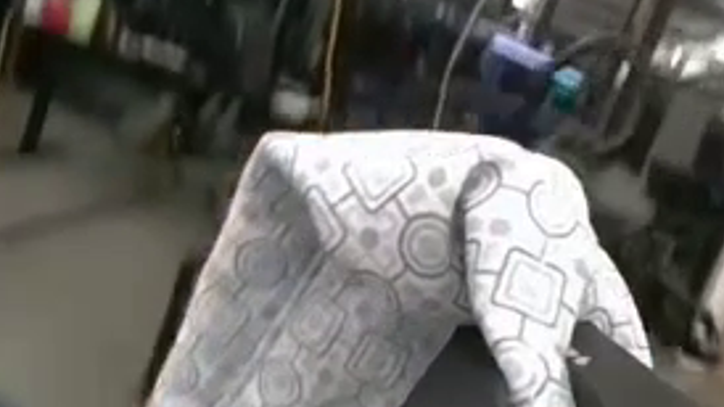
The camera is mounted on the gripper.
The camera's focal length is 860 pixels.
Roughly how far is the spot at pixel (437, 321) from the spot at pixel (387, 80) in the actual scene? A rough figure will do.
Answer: Roughly 16 feet.
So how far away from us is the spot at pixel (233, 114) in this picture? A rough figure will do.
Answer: It's roughly 16 feet from the lens.
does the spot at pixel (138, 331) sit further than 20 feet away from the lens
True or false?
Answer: false
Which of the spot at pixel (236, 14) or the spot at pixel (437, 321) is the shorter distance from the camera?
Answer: Pretty sure it's the spot at pixel (437, 321).
